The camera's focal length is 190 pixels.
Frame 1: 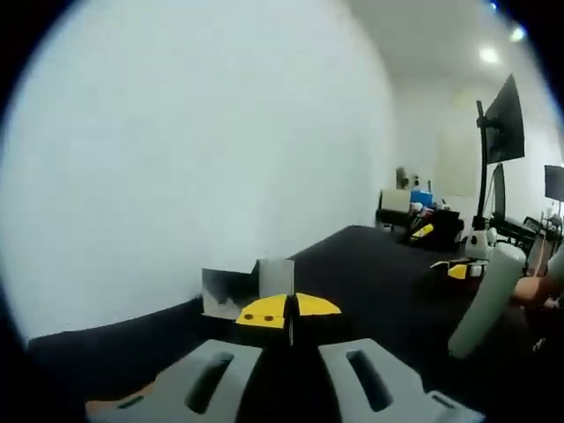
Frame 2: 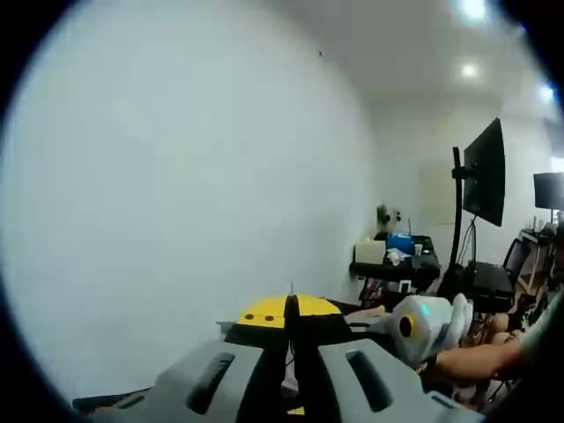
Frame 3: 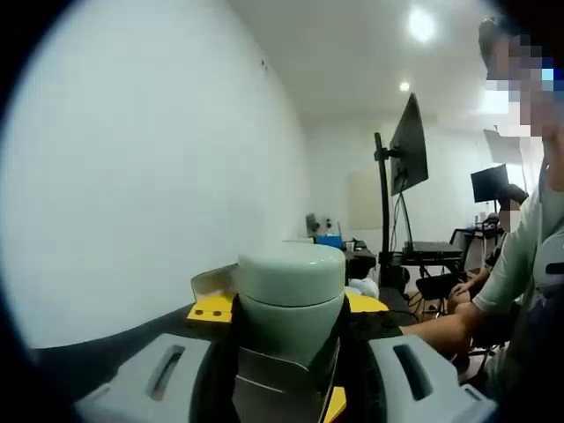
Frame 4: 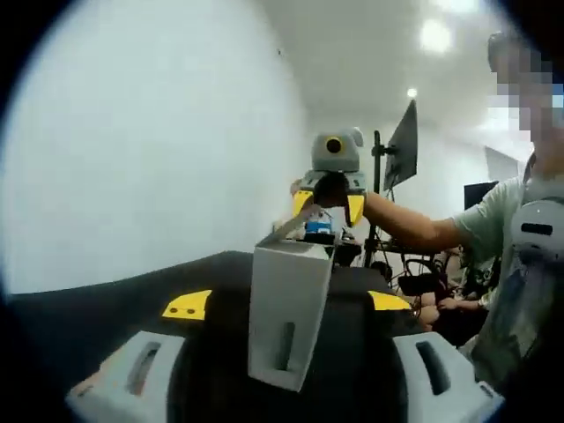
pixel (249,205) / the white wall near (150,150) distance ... 0.683 m
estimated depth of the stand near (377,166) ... 0.911 m
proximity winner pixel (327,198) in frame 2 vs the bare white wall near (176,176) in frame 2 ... the bare white wall near (176,176) in frame 2
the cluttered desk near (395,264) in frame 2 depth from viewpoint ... 1.139 m
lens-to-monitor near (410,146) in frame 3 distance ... 0.614 m
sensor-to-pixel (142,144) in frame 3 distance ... 0.380 m
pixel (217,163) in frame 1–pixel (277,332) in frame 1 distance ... 0.289 m
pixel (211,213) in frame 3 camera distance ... 0.691 m
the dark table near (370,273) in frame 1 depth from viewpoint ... 0.394 m
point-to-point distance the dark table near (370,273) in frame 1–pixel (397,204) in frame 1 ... 1.034 m
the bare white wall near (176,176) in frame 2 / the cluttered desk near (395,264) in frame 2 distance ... 1.373 m
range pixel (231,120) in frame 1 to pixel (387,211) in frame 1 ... 1.233 m
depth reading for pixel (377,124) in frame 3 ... 2.149 m
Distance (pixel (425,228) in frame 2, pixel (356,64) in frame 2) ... 1.996 m
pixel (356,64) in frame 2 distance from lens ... 1.255 m
